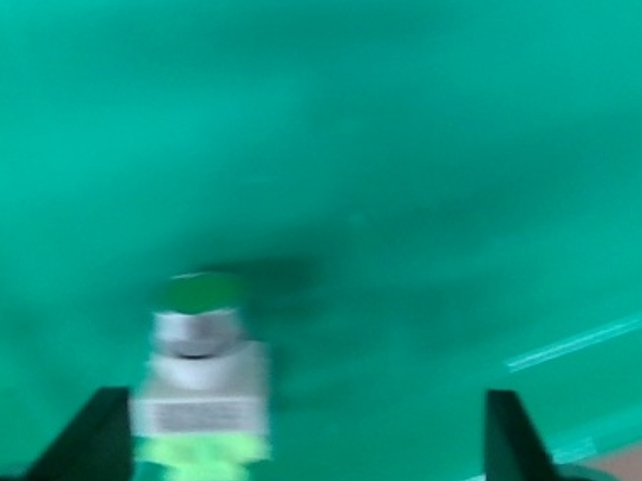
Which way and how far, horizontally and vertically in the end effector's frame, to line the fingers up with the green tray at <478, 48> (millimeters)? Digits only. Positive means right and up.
49, 93
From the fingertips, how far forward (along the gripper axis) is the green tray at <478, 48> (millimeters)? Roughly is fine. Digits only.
41
